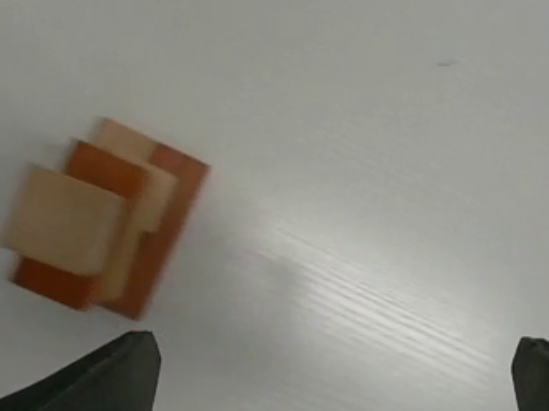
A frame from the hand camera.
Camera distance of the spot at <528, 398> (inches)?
5.1 in

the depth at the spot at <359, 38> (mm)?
373 mm

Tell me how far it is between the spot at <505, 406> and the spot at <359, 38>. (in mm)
230 mm

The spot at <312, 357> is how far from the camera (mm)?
359 mm

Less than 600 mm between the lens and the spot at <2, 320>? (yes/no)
yes

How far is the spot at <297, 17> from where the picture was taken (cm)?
37.1 cm

